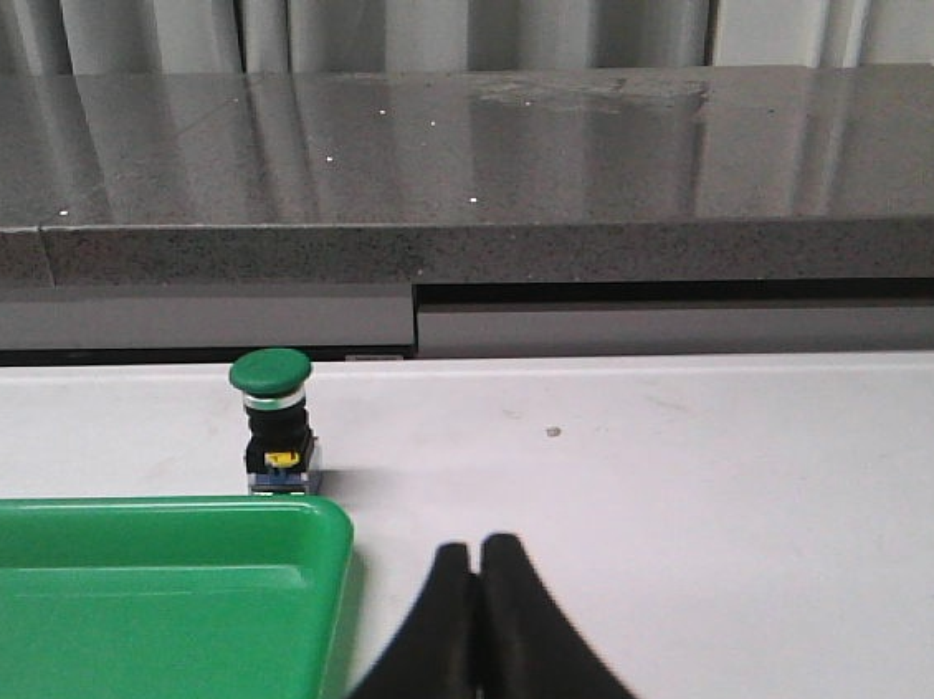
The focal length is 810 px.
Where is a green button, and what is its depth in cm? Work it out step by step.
Position in the image: (270, 370)
Edge pixels: (230, 373), (309, 373)
Size in pixels = 309 - 230 = 79 px
Actual size ≈ 3.7 cm
Depth = focal length × actual size / size in pixels = 810 × 3.7 / 79 = 37.9 cm
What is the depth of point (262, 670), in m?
0.33
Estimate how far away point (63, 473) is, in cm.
44.6
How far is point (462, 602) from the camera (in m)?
0.09
